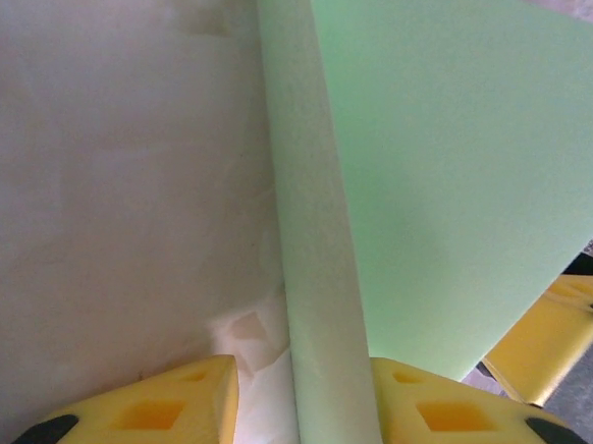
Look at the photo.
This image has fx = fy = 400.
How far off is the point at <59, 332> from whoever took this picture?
About 67 mm.

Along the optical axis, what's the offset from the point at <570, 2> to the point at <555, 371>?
About -186 mm.

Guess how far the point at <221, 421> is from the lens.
About 76 mm.

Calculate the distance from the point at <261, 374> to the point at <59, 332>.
About 61 mm.

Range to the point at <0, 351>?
About 61 mm.

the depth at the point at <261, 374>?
About 113 mm.

